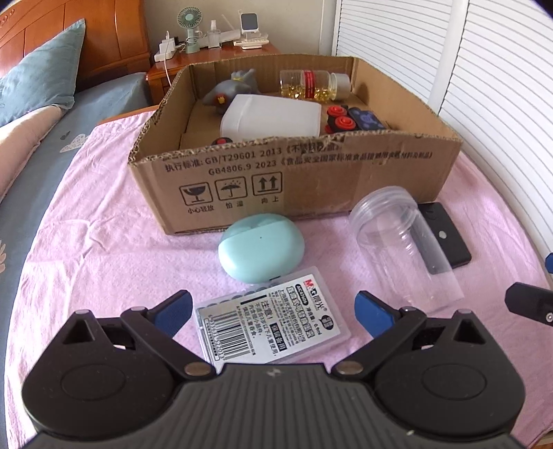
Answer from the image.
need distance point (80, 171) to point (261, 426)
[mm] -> That's roughly 350 mm.
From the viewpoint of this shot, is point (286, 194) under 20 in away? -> Yes
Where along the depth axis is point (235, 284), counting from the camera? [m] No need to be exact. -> Around 0.17 m.
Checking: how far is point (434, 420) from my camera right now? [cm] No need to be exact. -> Somewhere near 4 cm.
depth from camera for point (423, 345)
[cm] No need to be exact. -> Point (423, 345) sits about 8 cm away.
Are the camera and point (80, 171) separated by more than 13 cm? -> Yes
